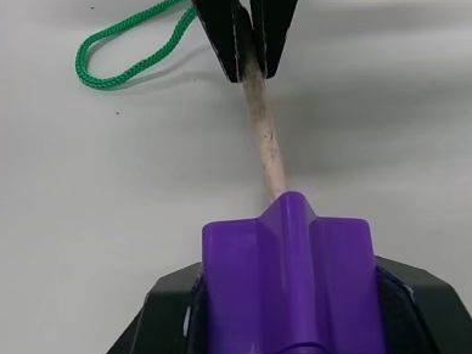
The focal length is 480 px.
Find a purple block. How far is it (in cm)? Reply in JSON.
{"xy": [287, 274], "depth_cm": 7.5}
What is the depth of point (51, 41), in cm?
14.2
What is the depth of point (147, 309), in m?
0.07
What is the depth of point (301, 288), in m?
0.07
